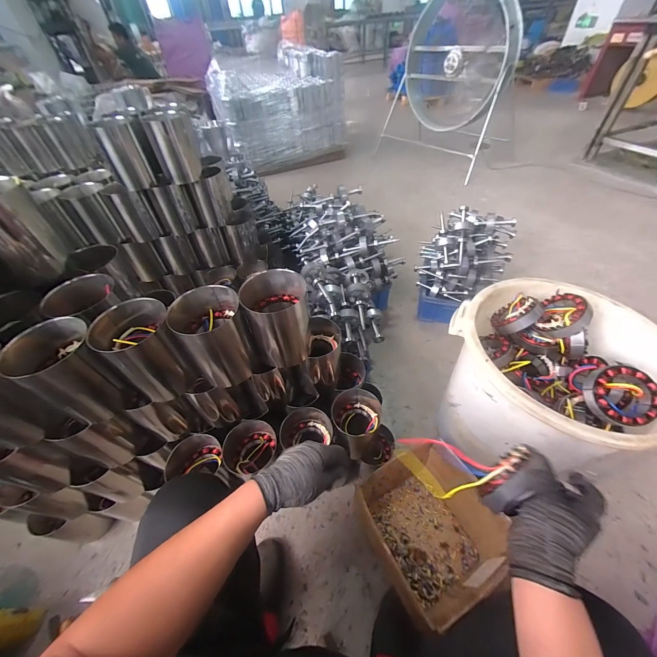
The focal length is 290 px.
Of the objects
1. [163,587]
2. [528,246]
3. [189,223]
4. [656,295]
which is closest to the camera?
[163,587]

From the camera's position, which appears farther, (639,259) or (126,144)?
(639,259)

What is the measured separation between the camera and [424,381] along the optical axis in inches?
42.61

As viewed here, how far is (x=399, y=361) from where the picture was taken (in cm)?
116.0

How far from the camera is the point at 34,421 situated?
508 millimetres

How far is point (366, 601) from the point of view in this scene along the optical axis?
69.4cm

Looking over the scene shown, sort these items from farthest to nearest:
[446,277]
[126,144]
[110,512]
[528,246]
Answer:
1. [528,246]
2. [446,277]
3. [126,144]
4. [110,512]

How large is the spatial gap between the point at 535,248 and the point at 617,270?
36.3 cm

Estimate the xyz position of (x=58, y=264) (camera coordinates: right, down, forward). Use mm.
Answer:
(-570, -135, 605)

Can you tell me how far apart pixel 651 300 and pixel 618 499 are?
1021 millimetres

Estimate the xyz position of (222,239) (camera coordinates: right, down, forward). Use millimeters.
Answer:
(-399, -333, 1076)

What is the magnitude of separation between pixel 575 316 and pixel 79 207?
54.06 inches

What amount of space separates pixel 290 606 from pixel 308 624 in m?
0.05

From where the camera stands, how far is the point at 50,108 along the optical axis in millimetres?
1183

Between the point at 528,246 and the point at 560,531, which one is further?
the point at 528,246

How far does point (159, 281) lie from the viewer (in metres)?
1.08

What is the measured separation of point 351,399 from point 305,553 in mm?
421

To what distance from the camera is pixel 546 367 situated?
716 millimetres

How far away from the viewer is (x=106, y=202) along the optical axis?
0.88 meters

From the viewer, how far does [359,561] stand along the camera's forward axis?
743 millimetres

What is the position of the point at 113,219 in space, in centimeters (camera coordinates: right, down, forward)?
(-69.9, -35.6, 93.2)

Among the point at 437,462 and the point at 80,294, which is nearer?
the point at 80,294

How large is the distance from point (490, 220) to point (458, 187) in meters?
1.36
